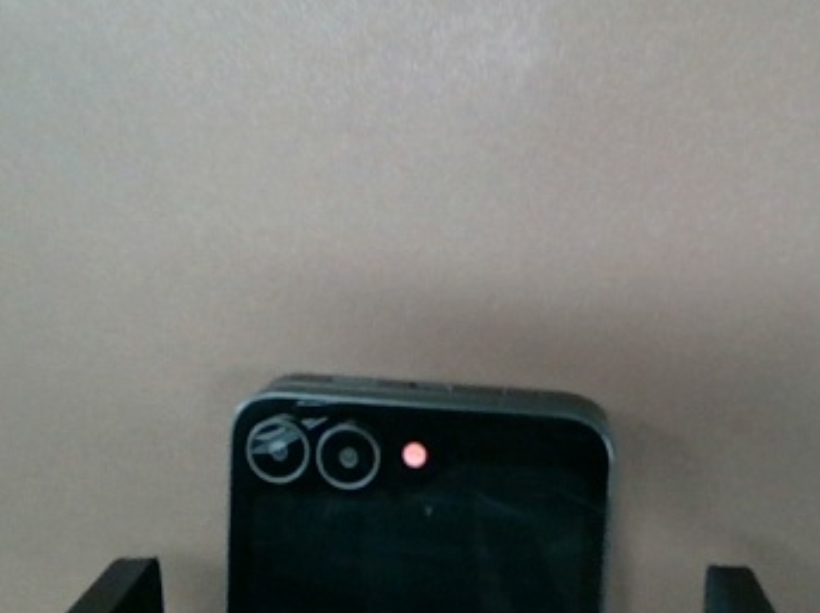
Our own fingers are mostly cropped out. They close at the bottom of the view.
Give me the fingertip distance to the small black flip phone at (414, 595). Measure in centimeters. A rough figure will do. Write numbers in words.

one centimetre

